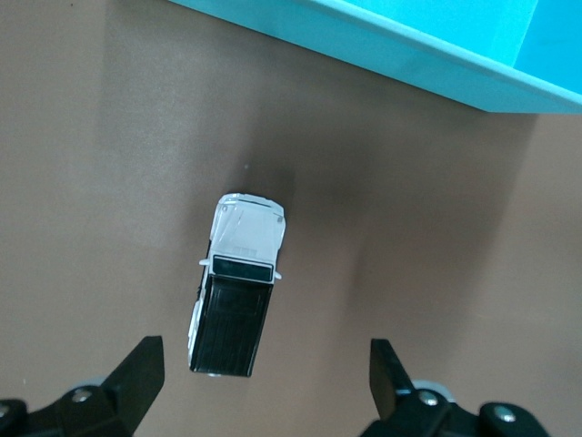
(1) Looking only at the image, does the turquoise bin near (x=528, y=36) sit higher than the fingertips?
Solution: yes
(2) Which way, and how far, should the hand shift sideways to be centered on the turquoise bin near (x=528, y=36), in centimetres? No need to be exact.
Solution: 20 cm right
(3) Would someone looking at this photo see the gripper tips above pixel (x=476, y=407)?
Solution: yes
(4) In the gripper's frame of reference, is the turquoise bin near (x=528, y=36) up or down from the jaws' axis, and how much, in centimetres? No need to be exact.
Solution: 19 cm up
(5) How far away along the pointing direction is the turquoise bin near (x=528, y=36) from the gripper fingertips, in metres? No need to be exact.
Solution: ~0.13 m
